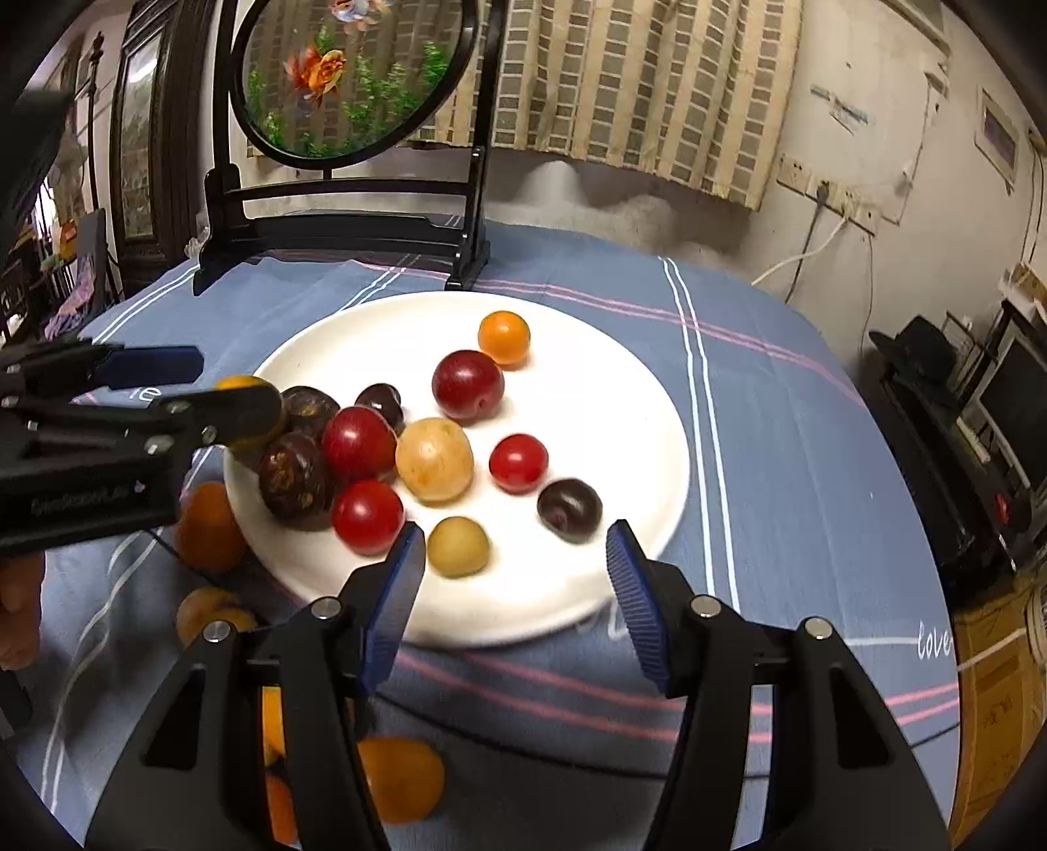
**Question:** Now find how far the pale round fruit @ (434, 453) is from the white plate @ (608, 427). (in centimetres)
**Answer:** My estimate is 11.4 cm.

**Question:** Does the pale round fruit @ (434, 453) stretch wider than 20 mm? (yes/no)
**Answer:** Yes

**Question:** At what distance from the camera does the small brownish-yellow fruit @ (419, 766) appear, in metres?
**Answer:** Approximately 0.093 m.

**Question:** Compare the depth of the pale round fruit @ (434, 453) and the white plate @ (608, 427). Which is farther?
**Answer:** The white plate is further away.

